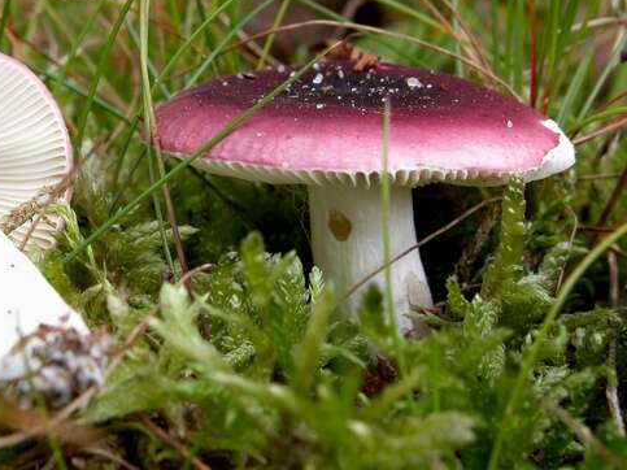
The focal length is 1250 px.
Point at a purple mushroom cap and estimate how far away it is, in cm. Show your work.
Pixel: (352, 127)
Edge pixels: (157, 120), (570, 143)
Apparent size = √((570 - 157)² + (143 - 120)²) = 414 px
Physical size ≈ 7.4 cm
Distance from the camera = focal length · physical size / apparent size = 1250 · 7.4 / 414 = 22.3 cm
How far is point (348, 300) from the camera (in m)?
0.250
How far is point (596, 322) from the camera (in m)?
0.240
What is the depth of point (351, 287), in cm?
25.0
